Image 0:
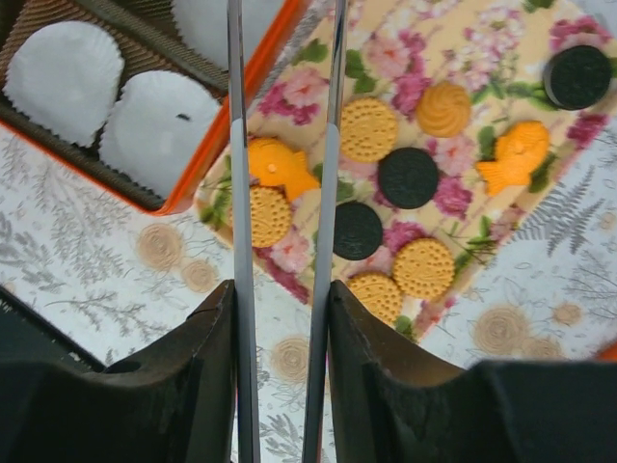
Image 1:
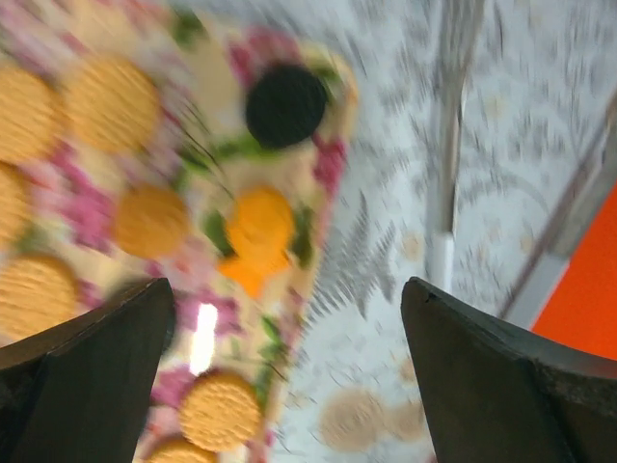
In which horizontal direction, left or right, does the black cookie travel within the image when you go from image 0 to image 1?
left
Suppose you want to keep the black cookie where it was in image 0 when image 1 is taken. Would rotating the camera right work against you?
yes
